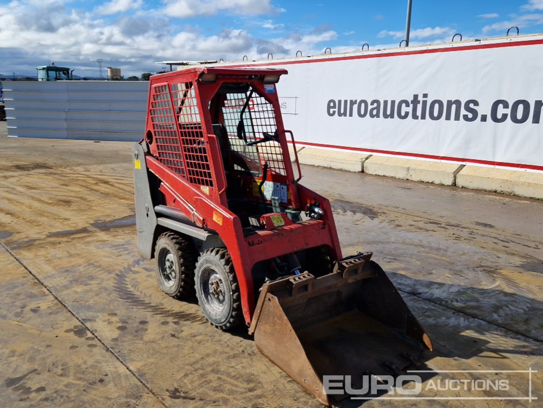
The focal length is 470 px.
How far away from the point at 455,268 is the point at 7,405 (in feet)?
16.0

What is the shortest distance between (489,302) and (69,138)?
17023 mm

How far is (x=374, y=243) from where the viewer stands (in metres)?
6.65

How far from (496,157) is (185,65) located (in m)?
13.3

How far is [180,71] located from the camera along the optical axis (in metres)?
4.22

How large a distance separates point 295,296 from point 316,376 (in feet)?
2.04

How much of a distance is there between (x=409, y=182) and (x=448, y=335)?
7309mm

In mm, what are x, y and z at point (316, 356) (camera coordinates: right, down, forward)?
(352, 1177, 3619)

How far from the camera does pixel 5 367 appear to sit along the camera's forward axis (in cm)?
355

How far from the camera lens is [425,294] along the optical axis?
5.01 m

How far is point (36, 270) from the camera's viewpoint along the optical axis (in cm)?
542

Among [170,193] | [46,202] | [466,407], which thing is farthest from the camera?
[46,202]

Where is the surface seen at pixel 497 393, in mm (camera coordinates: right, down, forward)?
(1653, 1379, 3410)

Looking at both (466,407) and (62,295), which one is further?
(62,295)

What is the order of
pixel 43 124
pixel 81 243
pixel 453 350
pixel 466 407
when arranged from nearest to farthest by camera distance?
pixel 466 407 → pixel 453 350 → pixel 81 243 → pixel 43 124

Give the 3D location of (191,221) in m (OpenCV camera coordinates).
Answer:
(-0.77, 0.17, 4.46)

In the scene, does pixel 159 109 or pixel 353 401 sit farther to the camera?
pixel 159 109

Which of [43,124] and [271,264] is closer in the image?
[271,264]

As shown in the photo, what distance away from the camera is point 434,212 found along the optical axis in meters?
8.37

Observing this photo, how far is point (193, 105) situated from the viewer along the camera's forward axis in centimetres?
427

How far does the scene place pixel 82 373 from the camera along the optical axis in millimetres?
3506

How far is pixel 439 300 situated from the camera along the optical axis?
4.87 m

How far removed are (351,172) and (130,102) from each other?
9590 mm
